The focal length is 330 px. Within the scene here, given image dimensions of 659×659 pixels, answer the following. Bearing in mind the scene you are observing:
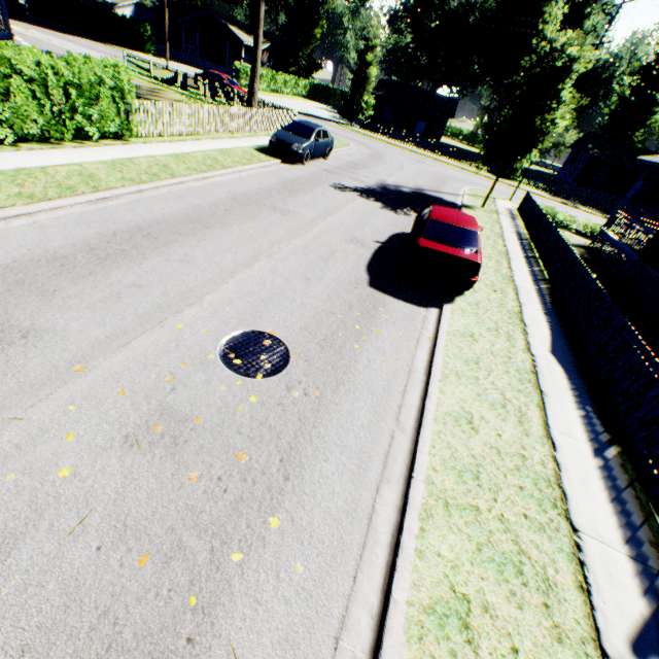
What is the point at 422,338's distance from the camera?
23.0 ft

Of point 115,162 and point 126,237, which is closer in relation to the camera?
point 126,237

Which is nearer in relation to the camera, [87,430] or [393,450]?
[87,430]

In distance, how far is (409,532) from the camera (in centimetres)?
365

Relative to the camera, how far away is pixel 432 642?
2.95 metres

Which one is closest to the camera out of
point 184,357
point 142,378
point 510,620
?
point 510,620

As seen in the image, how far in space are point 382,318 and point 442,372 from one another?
178 centimetres

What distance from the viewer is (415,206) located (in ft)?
52.0

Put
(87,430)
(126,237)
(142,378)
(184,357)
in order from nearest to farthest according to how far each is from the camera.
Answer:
(87,430) < (142,378) < (184,357) < (126,237)

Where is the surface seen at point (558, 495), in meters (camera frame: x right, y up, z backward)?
(3.16, -2.30, -4.55)

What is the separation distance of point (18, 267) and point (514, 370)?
9280 mm

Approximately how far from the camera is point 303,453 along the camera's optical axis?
4.20 metres

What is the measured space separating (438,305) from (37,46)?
119 feet

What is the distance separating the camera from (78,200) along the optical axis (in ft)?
25.4

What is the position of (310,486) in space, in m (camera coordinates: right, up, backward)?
(-0.22, -1.85, -3.89)

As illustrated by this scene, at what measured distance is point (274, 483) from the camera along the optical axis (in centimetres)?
381

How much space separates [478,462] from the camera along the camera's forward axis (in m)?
4.64

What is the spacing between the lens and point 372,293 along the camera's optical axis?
26.1 ft

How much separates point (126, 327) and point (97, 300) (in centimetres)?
87

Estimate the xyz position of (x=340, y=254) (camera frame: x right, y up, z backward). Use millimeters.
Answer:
(303, 2092, -9234)

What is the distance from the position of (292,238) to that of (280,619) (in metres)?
8.20

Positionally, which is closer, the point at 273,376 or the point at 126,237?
the point at 273,376

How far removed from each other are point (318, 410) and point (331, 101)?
254 ft
